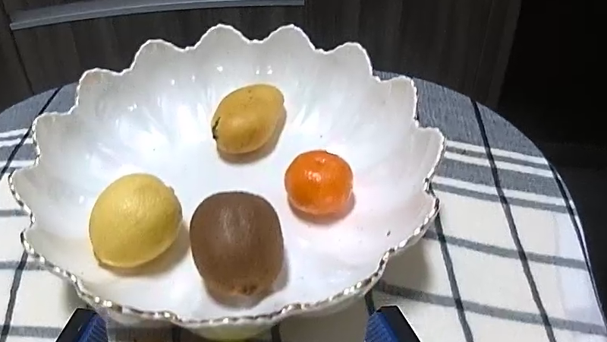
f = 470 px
Would the white bowl at x=146, y=118 get closer to the centre if the camera's view shifted right?
no
Reading the image from its top edge downward, does the lemon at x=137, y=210 come after the small tan fruit at x=247, y=118?
yes
With pixel rows counted downward from the top edge, which has the larger row number, the small tan fruit at x=247, y=118 or the lemon?
the lemon
Starting above the small tan fruit at x=247, y=118, does the gripper need to move right in the image to reach the lemon?
no
Along the camera's left-right direction, which way would the small tan fruit at x=247, y=118 have to move to get closer to the lemon: right or left?
left
